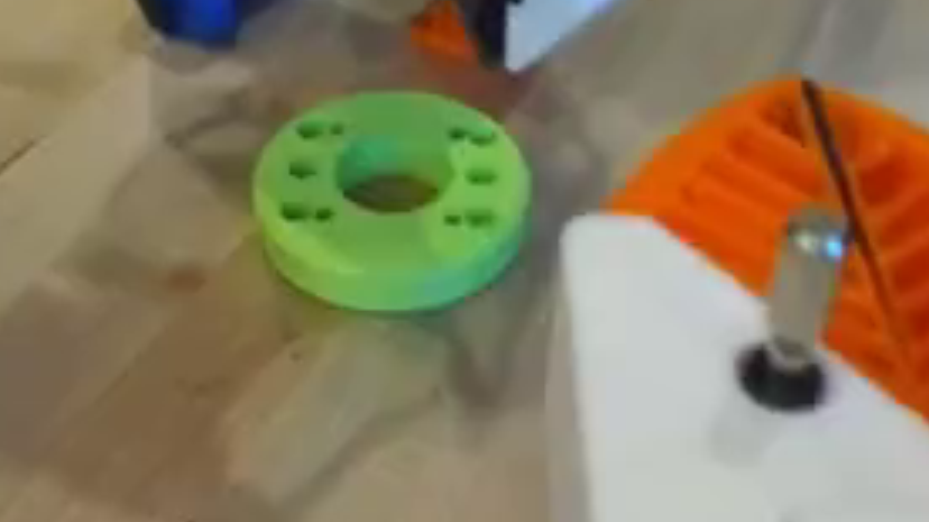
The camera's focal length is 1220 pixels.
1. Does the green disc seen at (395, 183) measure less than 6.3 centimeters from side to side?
No.
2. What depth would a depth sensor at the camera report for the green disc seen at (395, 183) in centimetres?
41.3
